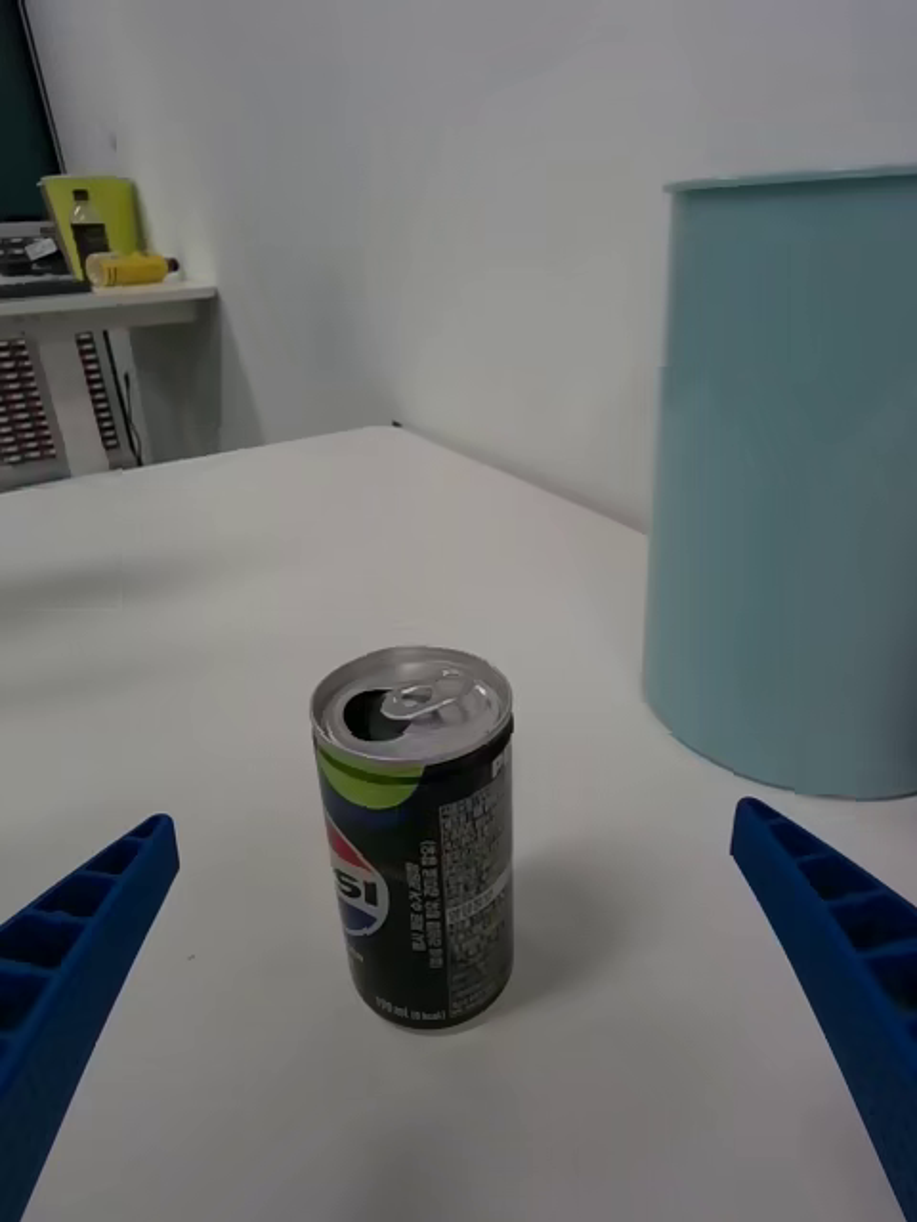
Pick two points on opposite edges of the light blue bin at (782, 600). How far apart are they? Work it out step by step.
Real size ≈ 21.9 cm
Edges: (780, 180), (780, 785)
Size in the image = 785 - 180 = 605 px
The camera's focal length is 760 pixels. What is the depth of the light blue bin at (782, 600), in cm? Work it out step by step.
Depth = focal length · real size / size in the image = 760 · 21.9 / 605 = 27.5 cm
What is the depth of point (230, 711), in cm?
37.4
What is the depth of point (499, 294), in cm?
65.5
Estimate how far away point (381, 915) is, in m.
0.200
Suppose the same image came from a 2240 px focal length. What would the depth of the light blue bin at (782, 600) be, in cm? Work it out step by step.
Depth = focal length · real size / size in the image = 2240 · 21.9 / 605 = 81.1 cm
